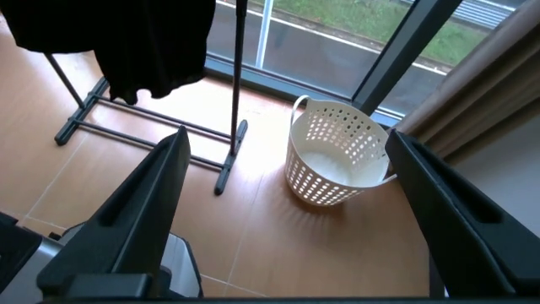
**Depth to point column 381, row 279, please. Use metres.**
~1.156m

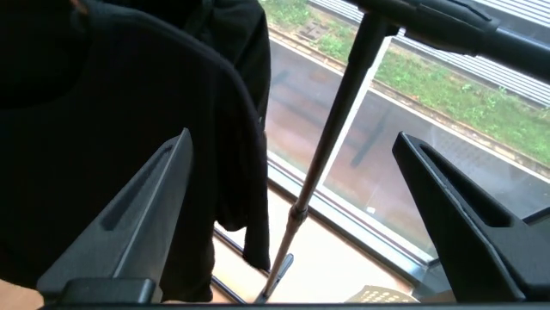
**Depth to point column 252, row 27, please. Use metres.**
~0.432m

